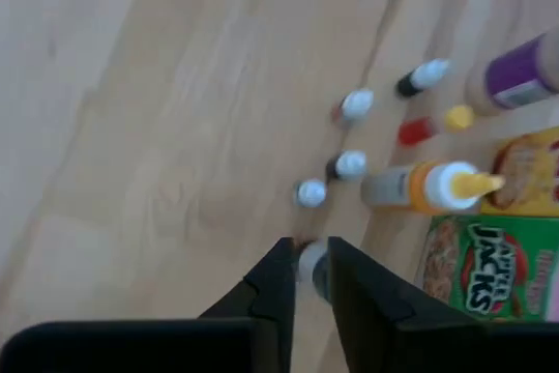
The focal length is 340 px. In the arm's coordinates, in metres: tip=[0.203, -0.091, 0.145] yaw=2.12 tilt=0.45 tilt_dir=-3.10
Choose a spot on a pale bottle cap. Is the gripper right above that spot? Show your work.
Pale bottle cap: pixel (311, 262)
Going straight down, the gripper lands at: (245, 222)
Offset right in the image ≈ 0.044 m
Offset up in the image ≈ -0.028 m
Image right, in the arm's axes = (cos(yaw), sin(yaw)) = (cos(2.12), sin(2.12)) = (-0.522, 0.853)
Image up, in the arm's axes = (-sin(yaw), cos(yaw)) = (-0.853, -0.522)
Move = offset right × image right + offset up × image up = 0.044 × (-0.522, 0.853) + (-0.028) × (-0.853, -0.522) = (0.001, 0.052) m
New position = tip + move = (0.203, -0.091) + (0.001, 0.052) = (0.204, -0.039) m
Length of the move = √(0.001² + 0.052²) = 0.052 m
Lined up (within 0.02 m)? 0.052 ≥ 0.02, so no
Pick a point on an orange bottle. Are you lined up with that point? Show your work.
Orange bottle: pixel (430, 187)
Going straight down, the gripper lands at: (245, 222)
Offset right in the image ≈ 0.096 m
Offset up in the image ≈ 0.023 m
Image right, in the arm's axes = (cos(yaw), sin(yaw)) = (cos(2.12), sin(2.12)) = (-0.522, 0.853)
Image up, in the arm's axes = (-sin(yaw), cos(yaw)) = (-0.853, -0.522)
Move = offset right × image right + offset up × image up = 0.096 × (-0.522, 0.853) + 0.023 × (-0.853, -0.522) = (-0.070, 0.070) m
New position = tip + move = (0.203, -0.091) + (-0.070, 0.070) = (0.133, -0.021) m
Length of the move = √((-0.070)² + 0.070²) = 0.099 m
Lined up (within 0.02 m)? 0.099 ≥ 0.02, so no
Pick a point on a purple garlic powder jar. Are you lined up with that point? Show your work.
Purple garlic powder jar: pixel (538, 66)
Going straight down, the gripper lands at: (245, 222)
Offset right in the image ≈ 0.196 m
Offset up in the image ≈ 0.110 m
Image right, in the arm's axes = (cos(yaw), sin(yaw)) = (cos(2.12), sin(2.12)) = (-0.522, 0.853)
Image up, in the arm's axes = (-sin(yaw), cos(yaw)) = (-0.853, -0.522)
Move = offset right × image right + offset up × image up = 0.196 × (-0.522, 0.853) + 0.110 × (-0.853, -0.522) = (-0.196, 0.110) m
New position = tip + move = (0.203, -0.091) + (-0.196, 0.110) = (0.007, 0.019) m
Length of the move = √((-0.196)² + 0.110²) = 0.225 m
Lined up (within 0.02 m)? 0.225 ≥ 0.02, so no
